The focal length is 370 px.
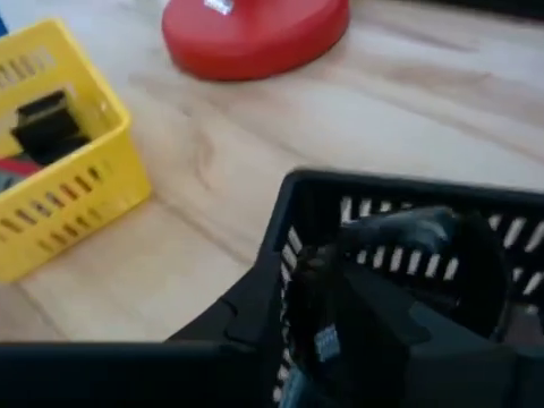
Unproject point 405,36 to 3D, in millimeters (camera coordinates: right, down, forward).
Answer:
(95, -119, 262)

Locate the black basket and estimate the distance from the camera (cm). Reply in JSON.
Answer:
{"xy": [543, 245], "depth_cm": 11.8}

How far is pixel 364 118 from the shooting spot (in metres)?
0.221

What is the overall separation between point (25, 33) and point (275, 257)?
24.9 centimetres

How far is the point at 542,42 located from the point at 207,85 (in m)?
0.221

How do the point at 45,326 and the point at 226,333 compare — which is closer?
the point at 226,333

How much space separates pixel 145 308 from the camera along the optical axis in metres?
0.173

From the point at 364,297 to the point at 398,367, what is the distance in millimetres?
17

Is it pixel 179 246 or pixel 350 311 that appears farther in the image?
pixel 179 246

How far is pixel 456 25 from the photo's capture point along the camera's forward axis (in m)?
0.258

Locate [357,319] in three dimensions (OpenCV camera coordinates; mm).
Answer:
(19, 25, 80)

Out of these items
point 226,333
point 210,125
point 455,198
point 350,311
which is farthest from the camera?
point 210,125

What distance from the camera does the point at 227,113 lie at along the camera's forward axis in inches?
9.77

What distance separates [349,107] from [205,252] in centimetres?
12.5

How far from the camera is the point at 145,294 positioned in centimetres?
17.8

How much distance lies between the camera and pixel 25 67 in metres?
0.249

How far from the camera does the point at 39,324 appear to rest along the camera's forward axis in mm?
178

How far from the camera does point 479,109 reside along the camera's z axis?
208 millimetres
